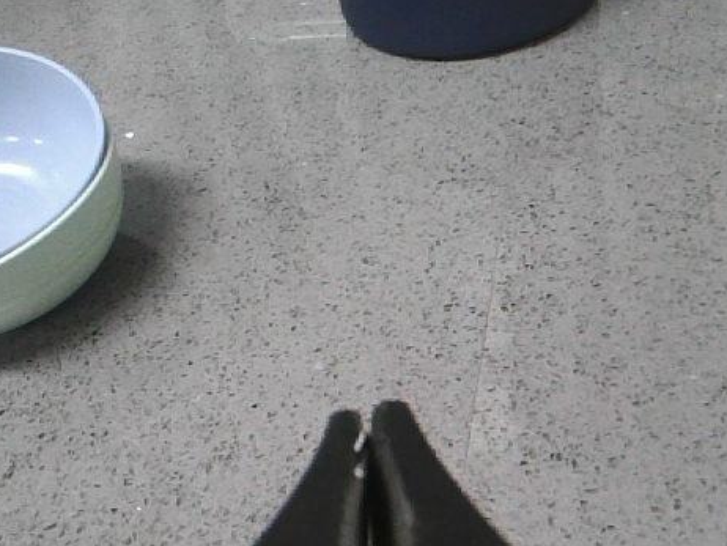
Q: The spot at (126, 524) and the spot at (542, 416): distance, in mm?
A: 146 millimeters.
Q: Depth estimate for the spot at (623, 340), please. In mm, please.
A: 283 millimeters.
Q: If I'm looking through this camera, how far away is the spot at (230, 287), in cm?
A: 33.7 centimeters.
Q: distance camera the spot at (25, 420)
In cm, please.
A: 30.5 centimeters.
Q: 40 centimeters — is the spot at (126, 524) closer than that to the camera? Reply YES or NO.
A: YES.
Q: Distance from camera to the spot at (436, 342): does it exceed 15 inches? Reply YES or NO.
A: NO.
